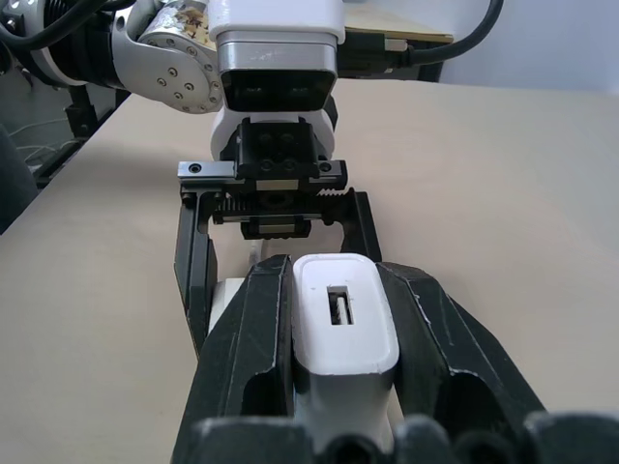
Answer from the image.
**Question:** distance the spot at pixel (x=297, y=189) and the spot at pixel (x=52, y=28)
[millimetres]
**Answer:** They're about 142 mm apart.

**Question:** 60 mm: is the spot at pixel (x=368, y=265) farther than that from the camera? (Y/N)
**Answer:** Y.

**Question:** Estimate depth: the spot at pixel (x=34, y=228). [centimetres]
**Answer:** About 23.7 cm.

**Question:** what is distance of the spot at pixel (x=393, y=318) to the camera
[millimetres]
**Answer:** 82 mm.

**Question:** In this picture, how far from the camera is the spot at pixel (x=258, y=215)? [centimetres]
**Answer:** Roughly 18.3 cm.

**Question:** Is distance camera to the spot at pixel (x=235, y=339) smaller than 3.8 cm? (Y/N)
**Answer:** N.

